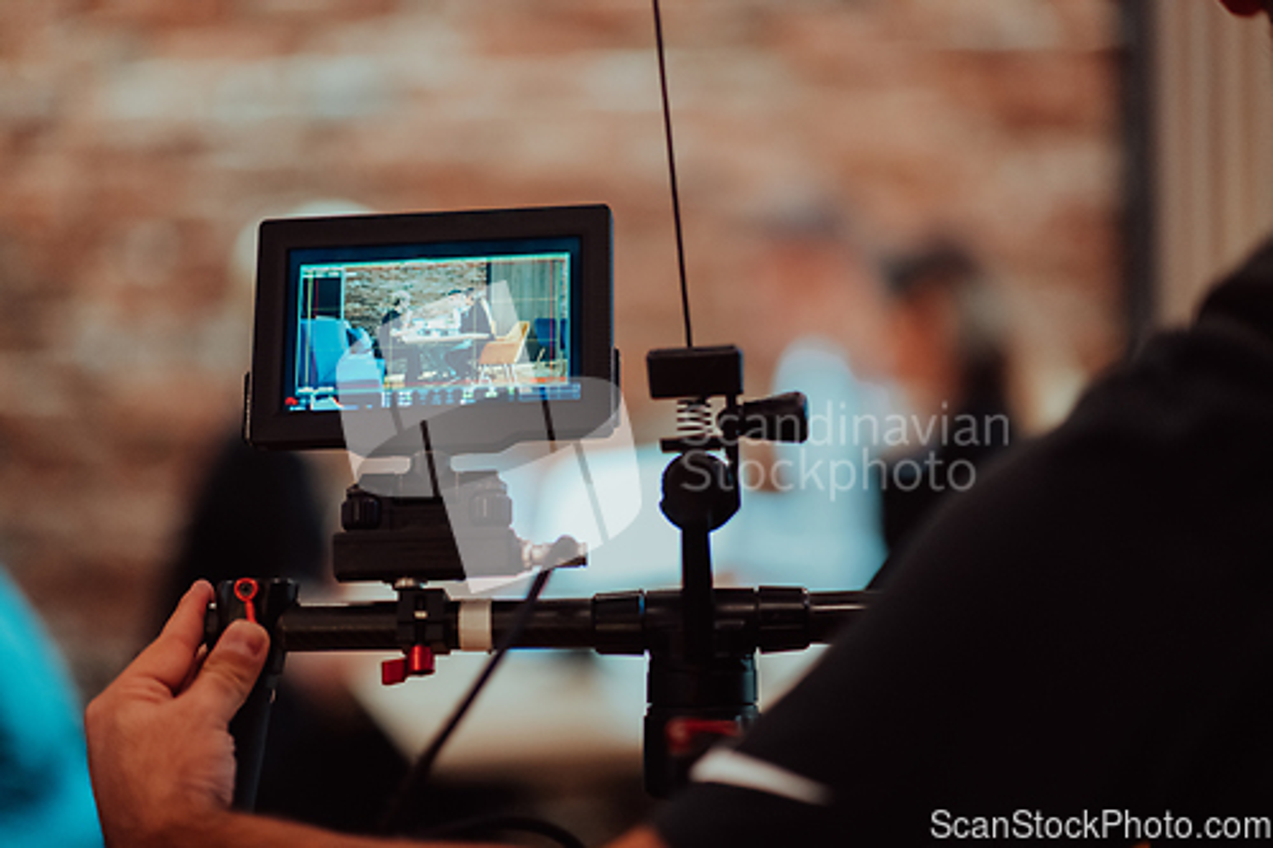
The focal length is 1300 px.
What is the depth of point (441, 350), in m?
0.706
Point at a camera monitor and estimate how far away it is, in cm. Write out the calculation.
Pixel: (434, 329)
Edge pixels: (253, 345), (612, 314)
Size in pixels = √((612 - 253)² + (345 - 314)²) = 360 px
Actual size ≈ 19.1 cm
Distance = focal length × actual size / size in pixels = 1300 × 19.1 / 360 = 69.0 cm
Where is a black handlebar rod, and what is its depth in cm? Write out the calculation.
Pixel: (586, 622)
Edge pixels: (276, 632), (866, 602)
Size in pixels = √((866 - 276)² + (632 - 602)²) = 591 px
Actual size ≈ 28.3 cm
Distance = focal length × actual size / size in pixels = 1300 × 28.3 / 591 = 62.3 cm
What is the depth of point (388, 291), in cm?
71.2
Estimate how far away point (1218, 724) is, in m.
0.401
